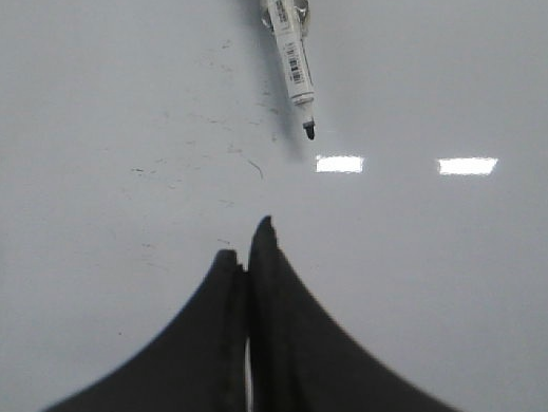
Question: How far into the scene is pixel [128, 317], counting from the camera? I need it in cm.
Answer: I'd say 32.5 cm.

Question: How far into the scene is pixel [408, 116], counting from the camera? I need it in cm.
Answer: I'd say 31.9 cm.

Question: How far into the scene is pixel [448, 341], counting from the camera? I need it in cm.
Answer: I'd say 32.1 cm.

Question: How far into the scene is pixel [363, 195], counting from the camera? I need it in cm.
Answer: I'd say 32.1 cm.

Question: How far into the scene is pixel [165, 291], counting from the camera? I need it in cm.
Answer: I'd say 32.4 cm.

Question: How far into the scene is pixel [215, 284], counting from the camera? I need it in cm.
Answer: I'd say 10.7 cm.

